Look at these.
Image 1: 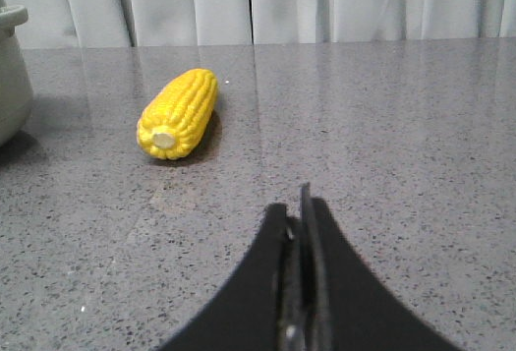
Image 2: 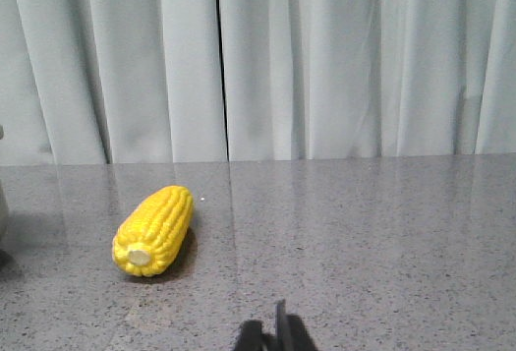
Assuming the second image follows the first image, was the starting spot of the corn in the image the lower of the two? No
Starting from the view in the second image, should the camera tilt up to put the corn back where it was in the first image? No
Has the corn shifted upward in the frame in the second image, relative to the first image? No
